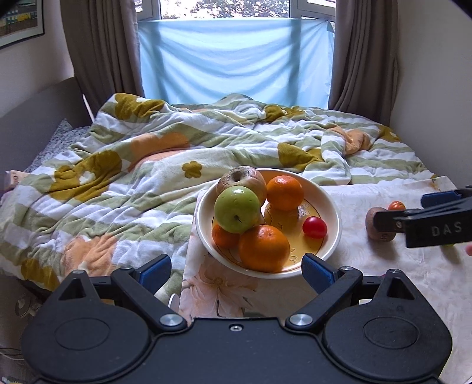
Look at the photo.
Question: If the arm picks up objects in order from the right of the image to the left, which does it grab first, the brown kiwi or the green apple seen at (237, 208)?
Answer: the brown kiwi

Question: Between the claim that the brown kiwi is further left than the green apple seen at (237, 208) and the claim that the green apple seen at (237, 208) is further left than the brown kiwi, which is correct, the first claim or the second claim?
Answer: the second claim

